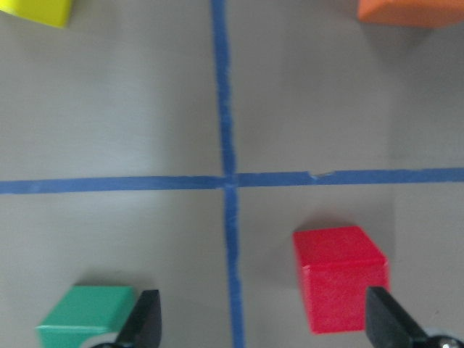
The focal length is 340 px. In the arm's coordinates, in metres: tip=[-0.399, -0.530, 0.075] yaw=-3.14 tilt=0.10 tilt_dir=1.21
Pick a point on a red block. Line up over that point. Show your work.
Red block: pixel (341, 262)
Going straight down, the gripper lands at: (256, 231)
Gap right in the picture ≈ 0.048 m
Gap up in the picture ≈ -0.002 m
Picture right, in the arm's axes = (cos(yaw), sin(yaw)) = (cos(-3.14), sin(-3.14)) = (-1.000, -0.002)
Picture up, in the arm's axes = (-sin(yaw), cos(yaw)) = (0.002, -1.000)
Move = gap right × picture right + gap up × picture up = 0.048 × (-1.000, -0.002) + (-0.002) × (0.002, -1.000) = (-0.048, 0.002) m
Target = tip + move = (-0.399, -0.530) + (-0.048, 0.002) = (-0.447, -0.528) m
Distance to move = √((-0.048)² + 0.002²) = 0.048 m
Already lined up (within 0.02 m)? 0.048 ≥ 0.02, so no
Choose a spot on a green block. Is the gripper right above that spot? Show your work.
Green block: pixel (89, 312)
Going straight down, the gripper lands at: (256, 231)
Gap right in the picture ≈ -0.113 m
Gap up in the picture ≈ -0.045 m
Picture right, in the arm's axes = (cos(yaw), sin(yaw)) = (cos(-3.14), sin(-3.14)) = (-1.000, -0.002)
Picture up, in the arm's axes = (-sin(yaw), cos(yaw)) = (0.002, -1.000)
Move = gap right × picture right + gap up × picture up = -0.113 × (-1.000, -0.002) + (-0.045) × (0.002, -1.000) = (0.113, 0.045) m
Target = tip + move = (-0.399, -0.530) + (0.113, 0.045) = (-0.286, -0.485) m
Distance to move = √(0.113² + 0.045²) = 0.122 m
Lined up (within 0.02 m)? 0.122 ≥ 0.02, so no
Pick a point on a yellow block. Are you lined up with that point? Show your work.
Yellow block: pixel (51, 12)
Going straight down, the gripper lands at: (256, 231)
Gap right in the picture ≈ -0.117 m
Gap up in the picture ≈ 0.144 m
Picture right, in the arm's axes = (cos(yaw), sin(yaw)) = (cos(-3.14), sin(-3.14)) = (-1.000, -0.002)
Picture up, in the arm's axes = (-sin(yaw), cos(yaw)) = (0.002, -1.000)
Move = gap right × picture right + gap up × picture up = -0.117 × (-1.000, -0.002) + 0.144 × (0.002, -1.000) = (0.117, -0.144) m
Target = tip + move = (-0.399, -0.530) + (0.117, -0.144) = (-0.282, -0.674) m
Distance to move = √(0.117² + (-0.144)²) = 0.186 m
Lined up (within 0.02 m)? 0.186 ≥ 0.02, so no
